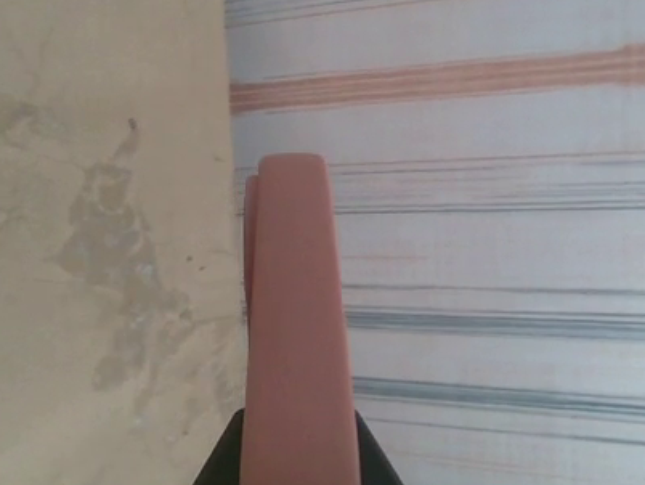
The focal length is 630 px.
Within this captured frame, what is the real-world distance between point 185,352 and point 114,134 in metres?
0.18

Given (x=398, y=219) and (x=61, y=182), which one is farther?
(x=398, y=219)

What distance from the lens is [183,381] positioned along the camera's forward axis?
490 mm

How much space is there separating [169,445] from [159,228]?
0.16 m

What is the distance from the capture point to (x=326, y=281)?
81 mm

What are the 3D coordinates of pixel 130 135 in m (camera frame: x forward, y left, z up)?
(0.418, 0.131, 0.073)

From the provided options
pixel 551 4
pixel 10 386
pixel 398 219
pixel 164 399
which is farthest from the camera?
pixel 398 219

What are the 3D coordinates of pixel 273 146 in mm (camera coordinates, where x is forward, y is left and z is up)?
(629, 50, 97)

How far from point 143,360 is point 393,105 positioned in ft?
1.06

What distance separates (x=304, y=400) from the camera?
6.9cm

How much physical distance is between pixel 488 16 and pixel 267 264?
0.53 m

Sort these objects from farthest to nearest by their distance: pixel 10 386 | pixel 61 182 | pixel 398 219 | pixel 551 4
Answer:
pixel 398 219 > pixel 551 4 > pixel 61 182 > pixel 10 386

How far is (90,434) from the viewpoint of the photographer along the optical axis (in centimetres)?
38.2

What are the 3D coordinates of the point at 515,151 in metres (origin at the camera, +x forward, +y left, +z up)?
(0.566, -0.172, 0.081)

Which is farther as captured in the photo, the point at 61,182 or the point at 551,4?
the point at 551,4

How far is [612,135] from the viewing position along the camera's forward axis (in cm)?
54.2

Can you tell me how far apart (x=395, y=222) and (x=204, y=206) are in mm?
191

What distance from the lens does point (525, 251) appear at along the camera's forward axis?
1.899 feet

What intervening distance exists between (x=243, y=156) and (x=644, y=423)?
44.8 centimetres

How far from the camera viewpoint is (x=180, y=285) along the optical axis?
48.2cm

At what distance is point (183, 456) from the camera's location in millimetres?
491

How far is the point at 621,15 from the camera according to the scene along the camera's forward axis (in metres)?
0.52

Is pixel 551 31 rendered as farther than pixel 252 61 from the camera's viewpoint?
No
